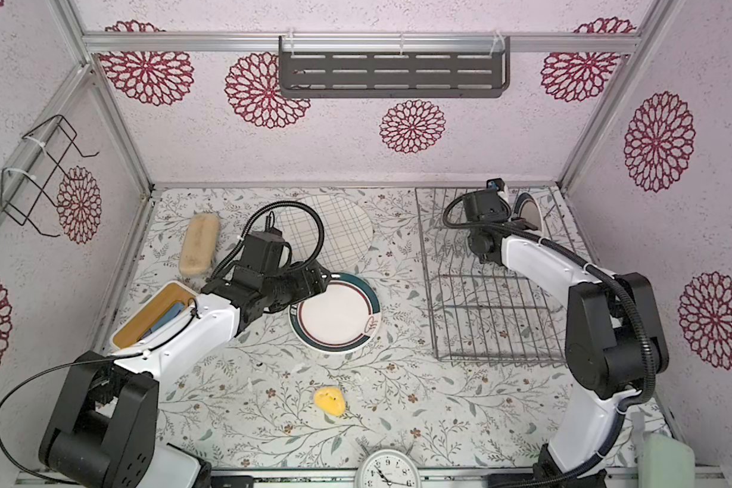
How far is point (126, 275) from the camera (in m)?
1.078
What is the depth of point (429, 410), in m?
0.859
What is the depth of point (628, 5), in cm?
90.6
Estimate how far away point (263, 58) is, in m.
0.990
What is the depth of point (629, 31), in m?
0.947
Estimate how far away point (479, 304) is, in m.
0.997
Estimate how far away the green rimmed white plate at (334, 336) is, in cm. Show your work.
Endpoints: (297, 336), (371, 336)
Physical span ≈ 15.5 cm
Span in the image = 371 - 297 = 74 px
Focal length ≈ 440 px
Distance from the camera = focal length * physical span / span in the image = 440 * 15.5 / 74 = 92.2 cm
